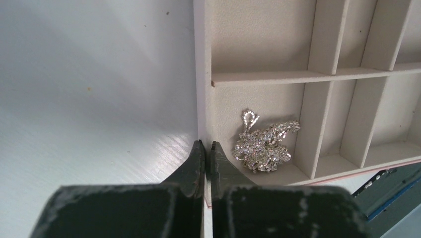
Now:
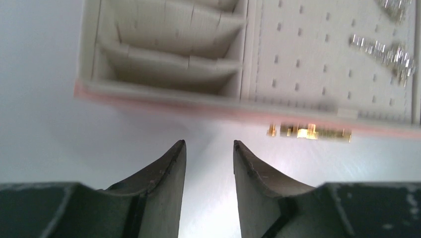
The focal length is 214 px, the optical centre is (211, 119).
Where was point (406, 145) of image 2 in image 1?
out of view
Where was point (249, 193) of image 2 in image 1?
on the gripper
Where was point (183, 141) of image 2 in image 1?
on the gripper
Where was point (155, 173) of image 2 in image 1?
on the gripper
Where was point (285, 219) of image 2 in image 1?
on the gripper
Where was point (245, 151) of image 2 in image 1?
on the gripper
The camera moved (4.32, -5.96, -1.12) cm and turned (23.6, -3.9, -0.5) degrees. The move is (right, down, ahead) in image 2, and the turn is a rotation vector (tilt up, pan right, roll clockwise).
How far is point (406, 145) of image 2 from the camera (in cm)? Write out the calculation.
Same point in image 1: out of view, so can't triangulate
Estimated depth ≈ 21.3 cm
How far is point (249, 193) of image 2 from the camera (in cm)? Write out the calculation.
Same point in image 1: it moves with the camera, so can't triangulate
Estimated depth ≈ 8.3 cm
